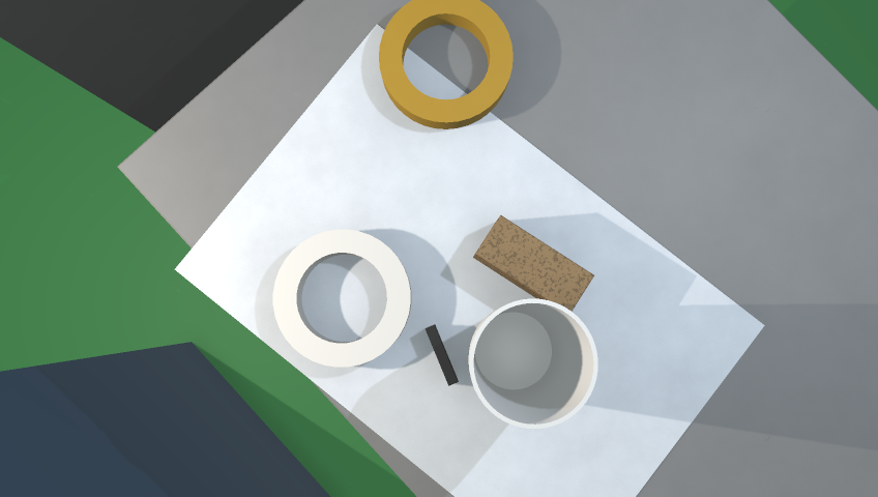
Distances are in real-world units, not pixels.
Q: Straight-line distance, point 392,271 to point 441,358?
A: 3.3 in
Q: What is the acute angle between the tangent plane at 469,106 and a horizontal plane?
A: 0°
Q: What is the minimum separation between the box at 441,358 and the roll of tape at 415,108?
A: 6.8 in
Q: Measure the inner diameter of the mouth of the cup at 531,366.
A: 3.2 in
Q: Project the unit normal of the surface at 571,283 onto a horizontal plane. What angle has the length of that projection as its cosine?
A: 90°
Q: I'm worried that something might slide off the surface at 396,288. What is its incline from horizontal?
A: 0°
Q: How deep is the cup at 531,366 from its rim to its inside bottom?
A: 5.1 in
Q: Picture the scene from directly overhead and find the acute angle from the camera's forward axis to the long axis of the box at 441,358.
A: 25°
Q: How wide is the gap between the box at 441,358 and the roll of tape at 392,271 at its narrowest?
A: 0.7 in
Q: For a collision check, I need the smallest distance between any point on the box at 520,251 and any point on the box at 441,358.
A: 2.6 in
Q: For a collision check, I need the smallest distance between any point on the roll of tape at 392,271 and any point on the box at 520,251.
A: 2.3 in
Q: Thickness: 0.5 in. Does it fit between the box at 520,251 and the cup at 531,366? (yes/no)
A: no
